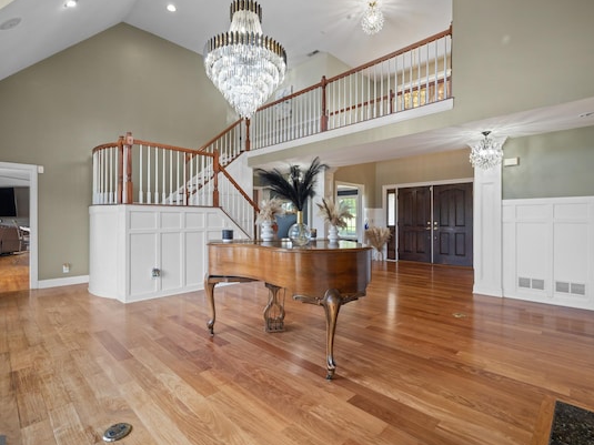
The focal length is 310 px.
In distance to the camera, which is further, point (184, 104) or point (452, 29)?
point (184, 104)

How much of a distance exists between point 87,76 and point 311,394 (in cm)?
678

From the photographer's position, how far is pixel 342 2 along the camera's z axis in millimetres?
6126

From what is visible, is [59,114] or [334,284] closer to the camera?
[334,284]

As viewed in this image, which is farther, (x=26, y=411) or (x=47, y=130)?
(x=47, y=130)

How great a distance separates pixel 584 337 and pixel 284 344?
300 cm

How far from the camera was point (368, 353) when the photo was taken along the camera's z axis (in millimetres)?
2752

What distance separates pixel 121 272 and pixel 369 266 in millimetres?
3616

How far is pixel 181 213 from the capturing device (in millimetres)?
4905

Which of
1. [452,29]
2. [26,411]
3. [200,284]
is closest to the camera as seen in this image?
[26,411]

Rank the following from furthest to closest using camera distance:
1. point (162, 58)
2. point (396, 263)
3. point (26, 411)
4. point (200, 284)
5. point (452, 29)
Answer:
point (396, 263), point (162, 58), point (200, 284), point (452, 29), point (26, 411)

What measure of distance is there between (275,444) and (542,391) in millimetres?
1862

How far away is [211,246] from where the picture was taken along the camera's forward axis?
3.10 meters

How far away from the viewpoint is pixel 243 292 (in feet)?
16.3

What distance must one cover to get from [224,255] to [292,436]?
169 centimetres

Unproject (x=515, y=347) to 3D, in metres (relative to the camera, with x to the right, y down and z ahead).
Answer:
(1.99, 1.15, 2.92)

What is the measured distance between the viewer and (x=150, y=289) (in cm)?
455

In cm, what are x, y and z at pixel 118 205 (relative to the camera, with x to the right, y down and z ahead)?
(-263, -24, 445)

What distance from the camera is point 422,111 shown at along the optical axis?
14.5ft

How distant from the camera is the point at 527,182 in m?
4.75

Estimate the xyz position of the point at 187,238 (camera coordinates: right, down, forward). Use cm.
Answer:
(-180, 25, 497)

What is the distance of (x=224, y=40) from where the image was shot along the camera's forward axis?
11.0 ft

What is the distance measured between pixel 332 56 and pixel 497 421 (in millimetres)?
8197
